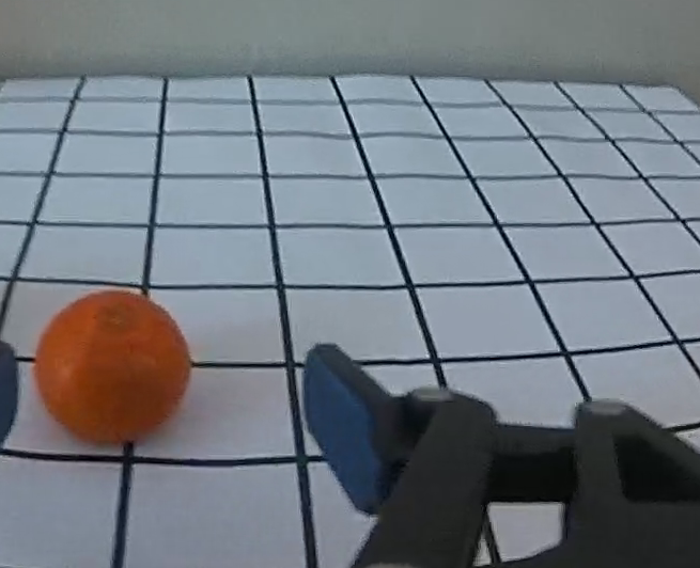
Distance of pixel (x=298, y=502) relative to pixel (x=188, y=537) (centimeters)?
Just about 3.0 cm.

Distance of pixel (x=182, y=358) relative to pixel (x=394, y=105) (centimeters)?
Just about 24.7 cm.

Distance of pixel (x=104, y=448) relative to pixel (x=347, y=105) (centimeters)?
Just about 25.8 cm.

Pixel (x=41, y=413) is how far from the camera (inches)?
It's 8.5 in away.

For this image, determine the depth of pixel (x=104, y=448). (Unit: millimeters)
It's 210 mm away.

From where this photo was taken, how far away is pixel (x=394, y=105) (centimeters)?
Close to 42.1 cm.

